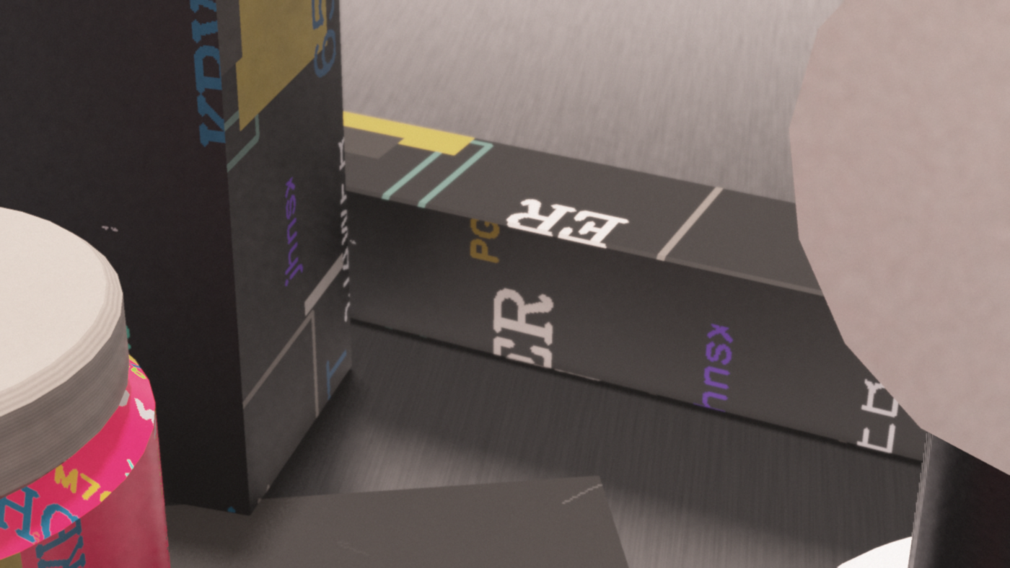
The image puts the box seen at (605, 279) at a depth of 42.7 centimeters.
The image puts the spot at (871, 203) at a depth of 24.4 centimeters.
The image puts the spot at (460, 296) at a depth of 44.8 centimeters.
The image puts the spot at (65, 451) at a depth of 23.3 centimeters.
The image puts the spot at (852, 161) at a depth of 24.4 centimeters.
